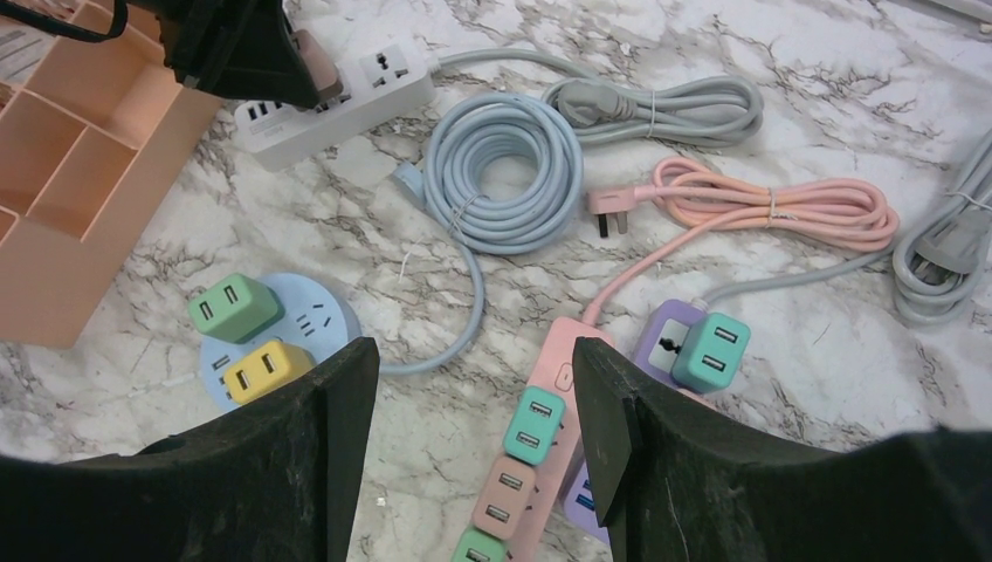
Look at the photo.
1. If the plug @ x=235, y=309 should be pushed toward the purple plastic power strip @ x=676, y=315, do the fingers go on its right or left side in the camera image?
left
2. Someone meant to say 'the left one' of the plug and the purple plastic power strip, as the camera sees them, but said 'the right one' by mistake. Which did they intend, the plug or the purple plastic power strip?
the plug
